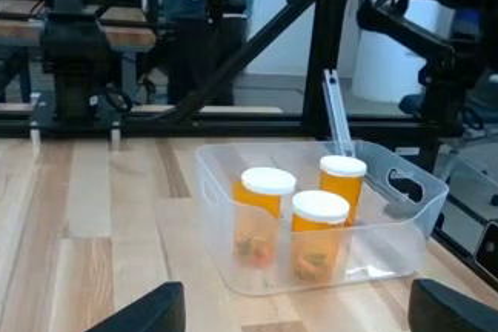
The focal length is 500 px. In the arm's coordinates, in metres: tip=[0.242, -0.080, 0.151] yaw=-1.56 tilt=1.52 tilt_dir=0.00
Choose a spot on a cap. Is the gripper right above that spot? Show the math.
Cap: pixel (343, 166)
Where the gripper would land: below the image
Gap right in the image ≈ 0.071 m
Gap up in the image ≈ 0.323 m
Image right, in the arm's axes = (cos(yaw), sin(yaw)) = (cos(-1.56), sin(-1.56)) = (0.011, -1.000)
Image up, in the arm's axes = (-sin(yaw), cos(yaw)) = (1.000, 0.011)
Move = gap right * image right + gap up * image up = 0.071 * (0.011, -1.000) + 0.323 * (1.000, 0.011) = (0.324, -0.067) m
Target = tip + move = (0.242, -0.080) + (0.324, -0.067) = (0.566, -0.147) m
Distance to move = sqrt(0.324^2 + (-0.067)^2) = 0.331 m
Lined up (within 0.02 m)? 0.331 >= 0.02, so no
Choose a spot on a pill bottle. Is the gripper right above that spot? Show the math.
Pill bottle: pixel (320, 206)
Where the gripper would land: below the image
Gap right in the image ≈ 0.049 m
Gap up in the image ≈ 0.273 m
Image right, in the arm's axes = (cos(yaw), sin(yaw)) = (cos(-1.56), sin(-1.56)) = (0.011, -1.000)
Image up, in the arm's axes = (-sin(yaw), cos(yaw)) = (1.000, 0.011)
Move = gap right * image right + gap up * image up = 0.049 * (0.011, -1.000) + 0.273 * (1.000, 0.011) = (0.274, -0.046) m
Target = tip + move = (0.242, -0.080) + (0.274, -0.046) = (0.516, -0.126) m
Distance to move = sqrt(0.274^2 + (-0.046)^2) = 0.278 m
Lined up (within 0.02 m)? 0.278 >= 0.02, so no
